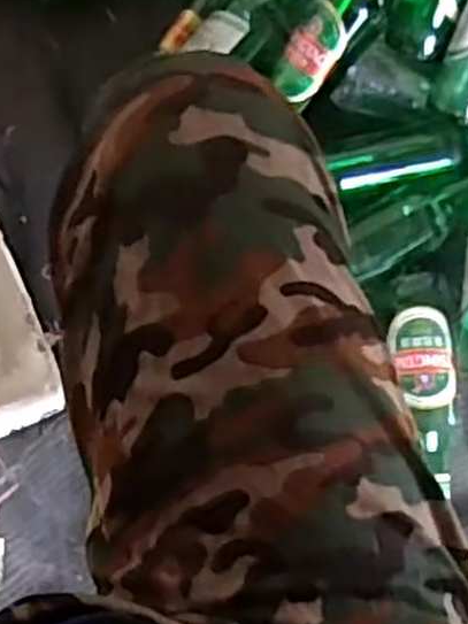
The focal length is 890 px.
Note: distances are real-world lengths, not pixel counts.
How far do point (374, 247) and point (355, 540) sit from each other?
483 millimetres

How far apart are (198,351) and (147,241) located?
6.3cm

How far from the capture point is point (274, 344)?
0.433 metres

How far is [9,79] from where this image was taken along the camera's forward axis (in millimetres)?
933

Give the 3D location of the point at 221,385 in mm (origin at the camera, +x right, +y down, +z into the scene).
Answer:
(-6, 36, 436)

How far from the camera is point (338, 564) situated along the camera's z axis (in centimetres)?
41.7

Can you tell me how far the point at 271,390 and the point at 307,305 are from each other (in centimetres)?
4.6

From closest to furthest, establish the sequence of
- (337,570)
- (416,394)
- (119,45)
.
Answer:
1. (337,570)
2. (416,394)
3. (119,45)

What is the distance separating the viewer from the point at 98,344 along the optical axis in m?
0.482

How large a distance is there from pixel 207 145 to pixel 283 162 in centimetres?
4.2

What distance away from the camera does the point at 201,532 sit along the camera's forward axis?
1.422 feet

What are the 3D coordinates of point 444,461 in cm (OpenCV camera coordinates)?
(20.0, 14.3, 86.0)

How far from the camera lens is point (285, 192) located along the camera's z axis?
46.7cm

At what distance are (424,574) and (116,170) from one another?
0.256m

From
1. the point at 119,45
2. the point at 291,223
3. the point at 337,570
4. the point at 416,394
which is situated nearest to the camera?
the point at 337,570

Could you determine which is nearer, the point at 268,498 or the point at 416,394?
the point at 268,498

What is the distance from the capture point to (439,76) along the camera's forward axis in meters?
0.898

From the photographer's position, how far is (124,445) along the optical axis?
1.524ft

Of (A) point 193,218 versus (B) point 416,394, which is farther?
(B) point 416,394

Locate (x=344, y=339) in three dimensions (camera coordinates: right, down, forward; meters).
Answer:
(0.054, 0.014, 0.446)

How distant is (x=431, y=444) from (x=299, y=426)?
1.523ft

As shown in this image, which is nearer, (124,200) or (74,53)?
(124,200)

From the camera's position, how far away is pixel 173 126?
1.517ft
